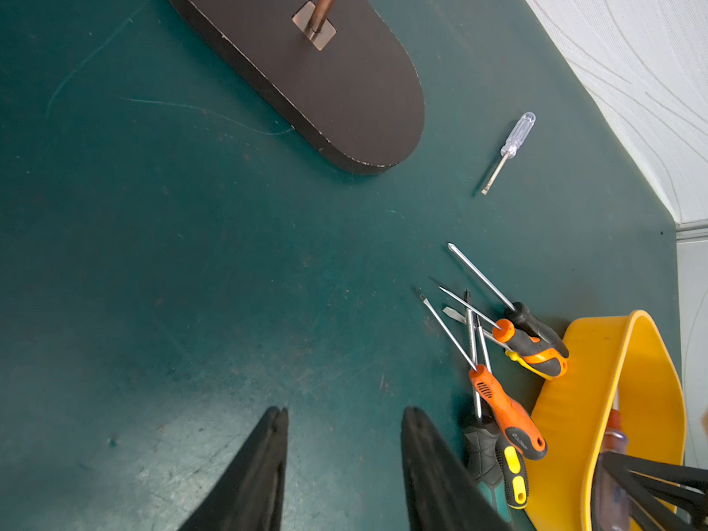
- distance from camera to the surface at column 626, row 262 (centimeters): 48.4
- spatial distance the surface at column 364, row 468 to the loose screwdrivers at column 507, row 413 (centimeters): 12.0
- lens-to-loose screwdrivers at column 507, row 413 distance (centimeters): 24.0
- sensor-to-desktop at column 110, row 275 distance (centimeters): 14.5
- the surface at column 680, row 189 camera distance (centimeters): 58.8
- depth at the surface at column 271, row 434 (centimeters): 8.3
- measured distance the surface at column 493, row 463 to the desktop at column 110, row 275 (centimeters): 28.7
- d_depth(the surface at column 493, row 463, the surface at column 132, row 471) (centimeters): 9.8
